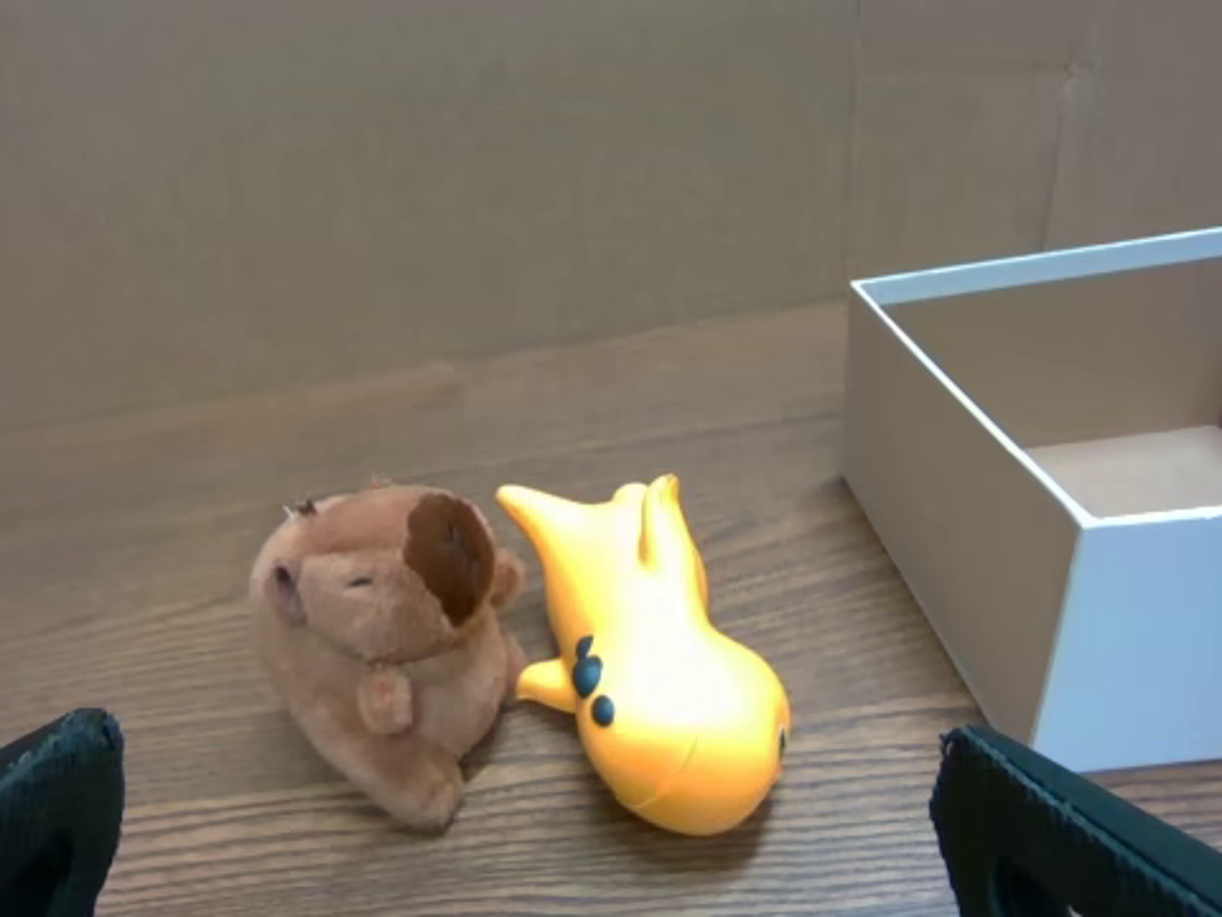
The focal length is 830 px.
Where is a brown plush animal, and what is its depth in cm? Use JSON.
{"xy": [385, 576], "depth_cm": 24.6}
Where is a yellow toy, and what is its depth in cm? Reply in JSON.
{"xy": [668, 689], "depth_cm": 23.8}
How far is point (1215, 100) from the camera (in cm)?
54.5
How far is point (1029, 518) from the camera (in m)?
0.230
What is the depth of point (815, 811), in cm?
26.1
